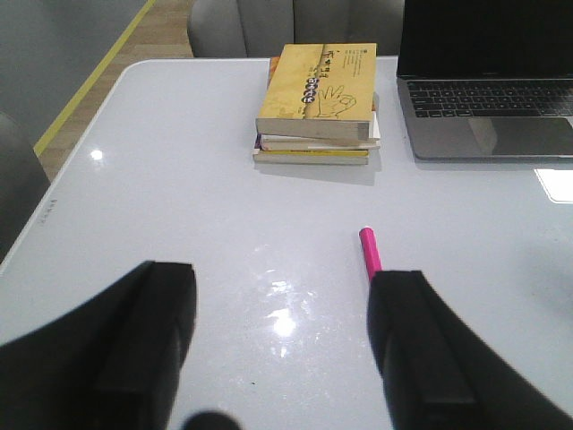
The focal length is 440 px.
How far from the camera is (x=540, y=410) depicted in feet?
0.221

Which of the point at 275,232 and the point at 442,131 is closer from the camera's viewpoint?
the point at 275,232

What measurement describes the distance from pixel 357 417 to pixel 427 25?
1.852 ft

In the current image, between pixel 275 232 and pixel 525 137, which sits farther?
pixel 525 137

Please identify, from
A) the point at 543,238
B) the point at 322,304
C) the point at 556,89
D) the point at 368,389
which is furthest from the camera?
the point at 556,89

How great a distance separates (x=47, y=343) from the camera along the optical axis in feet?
0.242

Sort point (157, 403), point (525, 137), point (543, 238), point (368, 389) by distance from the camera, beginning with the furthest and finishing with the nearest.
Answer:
point (525, 137)
point (543, 238)
point (368, 389)
point (157, 403)

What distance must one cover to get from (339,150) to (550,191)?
257 millimetres

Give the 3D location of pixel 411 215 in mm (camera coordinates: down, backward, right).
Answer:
(24, -516, 145)

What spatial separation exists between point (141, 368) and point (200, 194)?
19.19 inches

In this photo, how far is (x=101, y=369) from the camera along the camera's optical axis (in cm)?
7.7

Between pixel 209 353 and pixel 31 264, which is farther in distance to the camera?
pixel 31 264

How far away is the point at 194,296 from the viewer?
0.366ft

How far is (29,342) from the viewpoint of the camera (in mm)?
74

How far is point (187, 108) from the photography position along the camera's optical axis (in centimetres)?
70.1

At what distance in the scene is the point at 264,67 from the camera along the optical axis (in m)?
0.789

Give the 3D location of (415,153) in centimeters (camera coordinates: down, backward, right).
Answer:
(-5.5, -58.2, 17.0)

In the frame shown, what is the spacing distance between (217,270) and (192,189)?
0.450 feet

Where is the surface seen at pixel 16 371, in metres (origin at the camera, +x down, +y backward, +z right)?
(0.026, -0.066, -0.040)

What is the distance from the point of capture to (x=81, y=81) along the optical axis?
7.567ft

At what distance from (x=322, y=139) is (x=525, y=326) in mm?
307

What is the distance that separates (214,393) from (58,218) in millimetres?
302

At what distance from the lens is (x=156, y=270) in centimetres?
10.8
